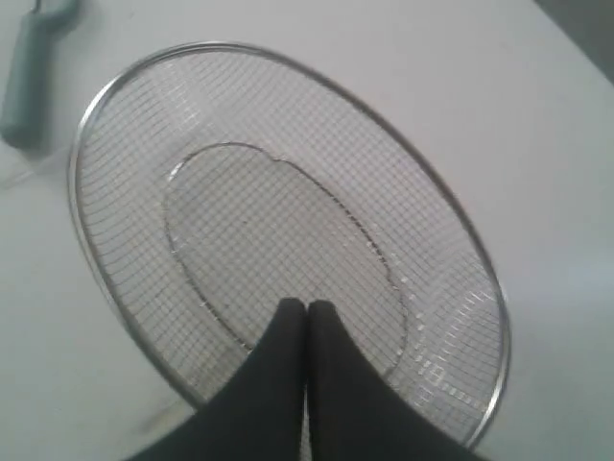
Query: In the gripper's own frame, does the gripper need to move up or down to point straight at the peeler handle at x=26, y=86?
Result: You'd move up.
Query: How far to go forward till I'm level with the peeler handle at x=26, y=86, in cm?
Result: The peeler handle at x=26, y=86: 23.6 cm.
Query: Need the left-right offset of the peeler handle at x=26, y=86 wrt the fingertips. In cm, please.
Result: It's 18.8 cm to the left.
